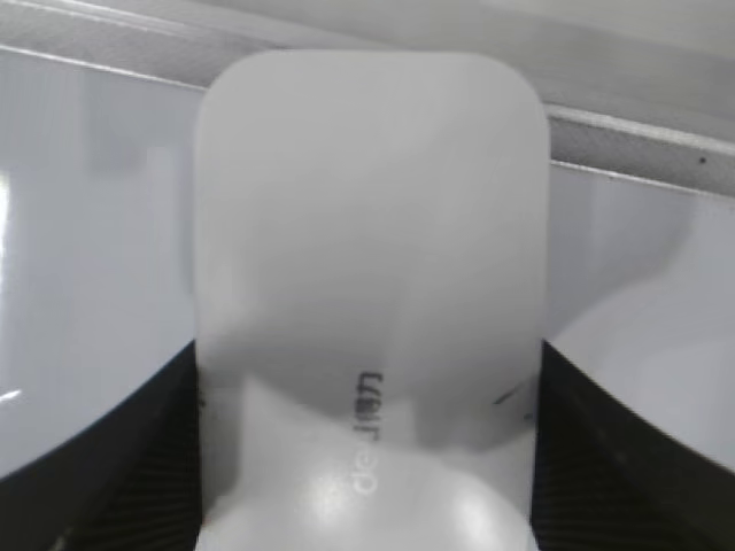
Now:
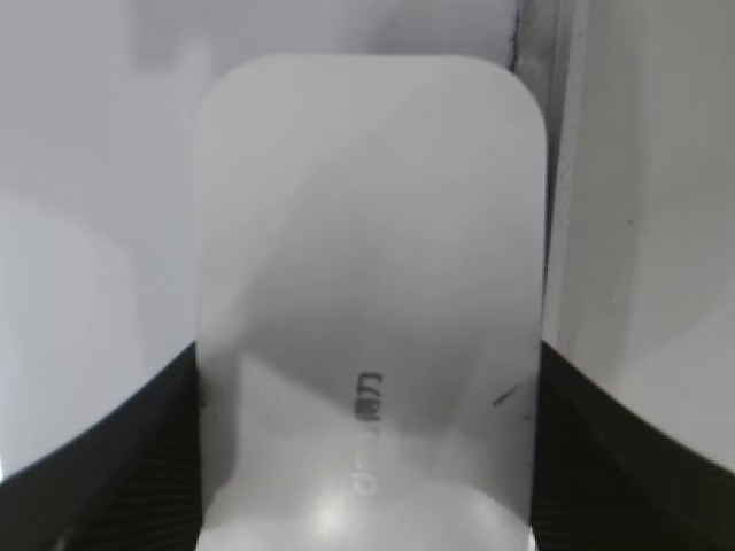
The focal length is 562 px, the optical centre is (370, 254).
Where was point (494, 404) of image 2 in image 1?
moved
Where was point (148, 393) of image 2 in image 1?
on the gripper
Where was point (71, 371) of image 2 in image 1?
out of view
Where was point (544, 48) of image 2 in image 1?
out of view
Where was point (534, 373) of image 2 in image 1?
on the gripper
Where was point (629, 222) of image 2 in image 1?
out of view
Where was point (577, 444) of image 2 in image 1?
on the gripper
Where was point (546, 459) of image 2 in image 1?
on the gripper
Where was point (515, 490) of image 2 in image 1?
moved
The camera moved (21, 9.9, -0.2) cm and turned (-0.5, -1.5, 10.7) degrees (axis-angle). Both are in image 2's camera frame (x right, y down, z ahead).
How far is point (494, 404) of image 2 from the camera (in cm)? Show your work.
Match in image 1: it moved, so can't triangulate
Depth ≈ 9.9 cm
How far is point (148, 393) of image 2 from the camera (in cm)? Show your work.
Match in image 1: it moves with the camera, so can't triangulate
Depth ≈ 9.2 cm
